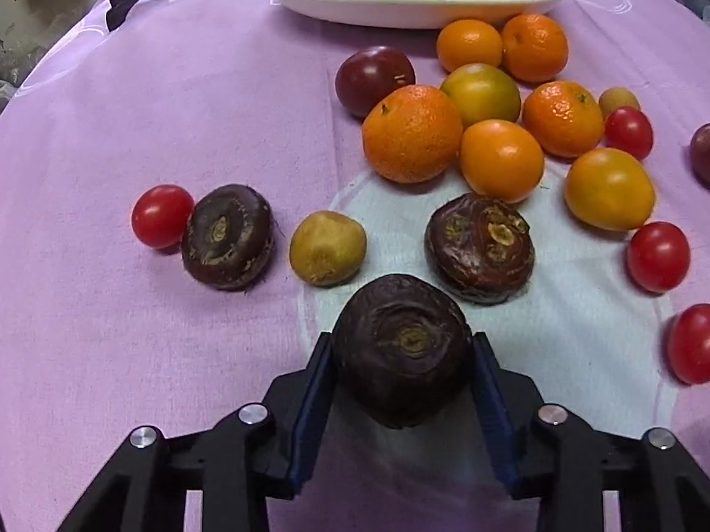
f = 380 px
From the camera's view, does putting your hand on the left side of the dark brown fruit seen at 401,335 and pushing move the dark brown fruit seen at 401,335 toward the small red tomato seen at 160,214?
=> No
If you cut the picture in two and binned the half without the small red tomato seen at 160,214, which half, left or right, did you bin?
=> Right
